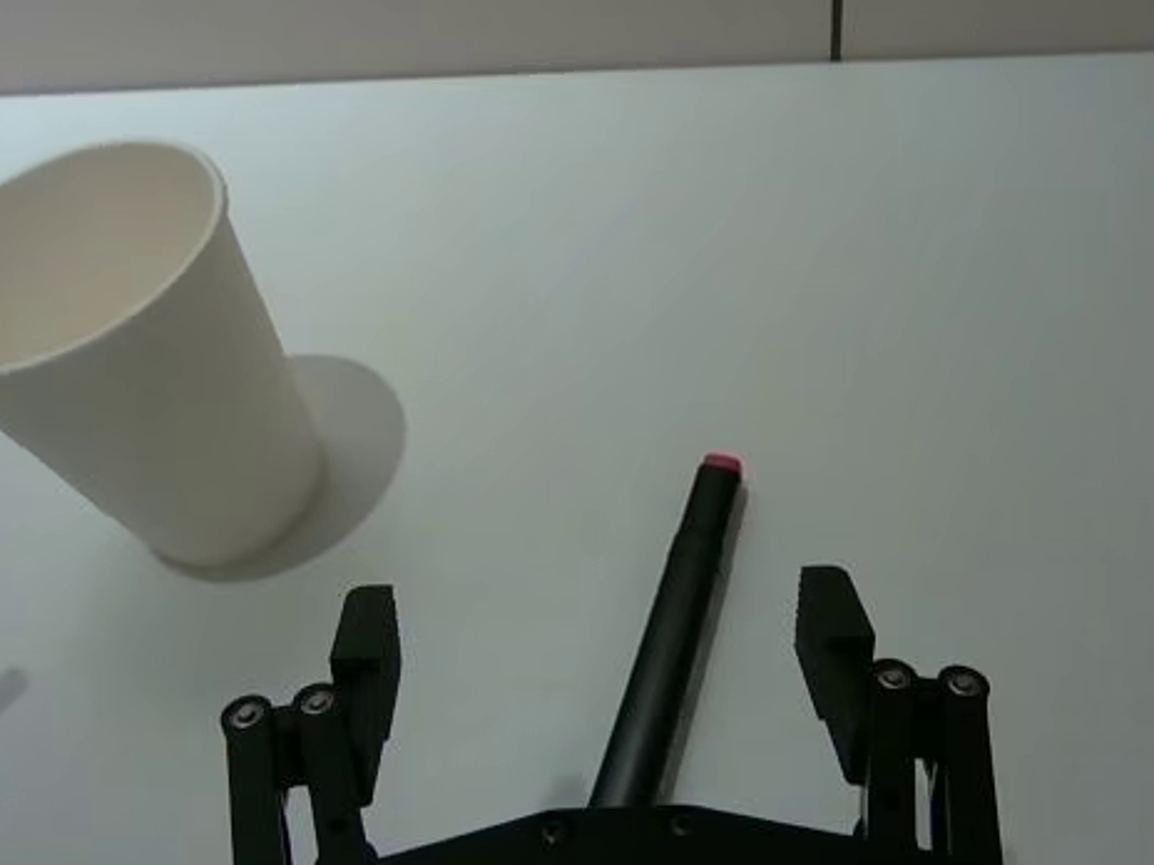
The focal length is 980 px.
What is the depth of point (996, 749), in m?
0.251
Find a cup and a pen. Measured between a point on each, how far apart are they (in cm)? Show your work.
Cup: at (118, 344), depth ≈ 23.4 cm
Pen: at (672, 630), depth ≈ 26.6 cm
Gap in the image plane ≈ 15.7 cm
Depth gap = 26.6 − 23.4 = 3.2 cm
Total distance = √(gap in the image plane² + depth gap²) = √(15.7² + 3.2²) = 16.0 cm
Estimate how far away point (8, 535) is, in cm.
34.5
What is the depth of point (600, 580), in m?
0.298
